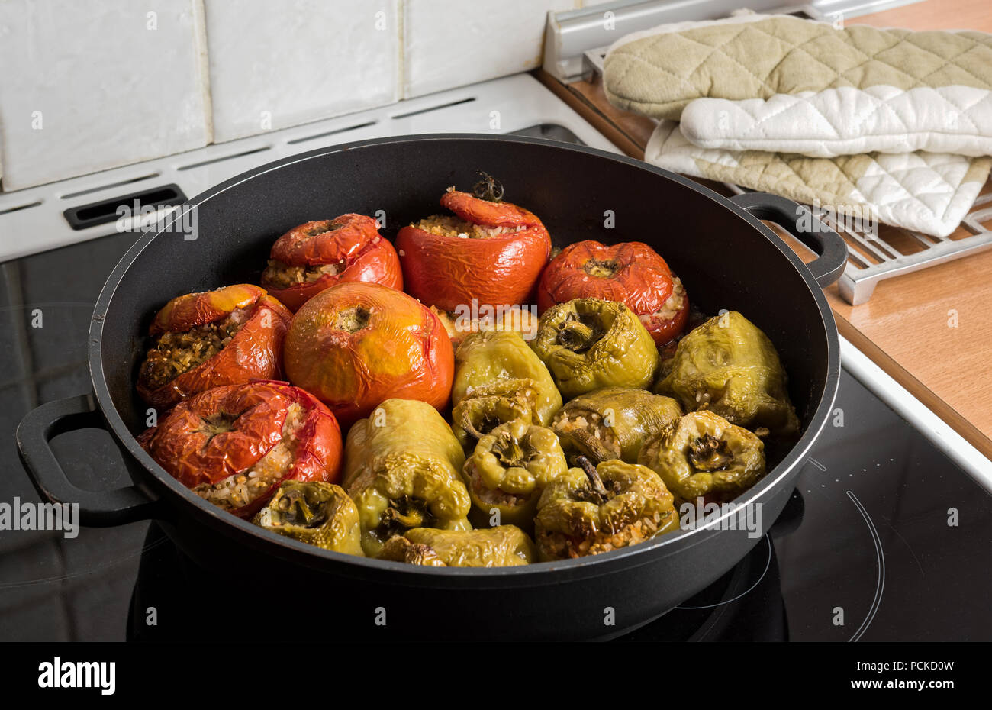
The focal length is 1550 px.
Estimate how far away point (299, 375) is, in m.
0.70
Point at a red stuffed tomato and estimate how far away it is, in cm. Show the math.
Location: (247, 442)
Edge pixels: (142, 446), (340, 436)
Apparent size = √((340 − 142)² + (446 − 436)²) = 198 px
Physical size ≈ 8.5 cm
Depth = focal length × physical size ÷ apparent size = 1550 × 8.5 ÷ 198 = 66.5 cm
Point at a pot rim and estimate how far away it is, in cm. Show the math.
Location: (475, 574)
Edge pixels: (95, 389), (832, 395)
Apparent size = √((832 − 95)² + (395 − 389)²) = 737 px
Physical size ≈ 29.1 cm
Depth = focal length × physical size ÷ apparent size = 1550 × 29.1 ÷ 737 = 61.2 cm
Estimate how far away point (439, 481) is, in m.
0.64
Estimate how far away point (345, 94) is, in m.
0.95
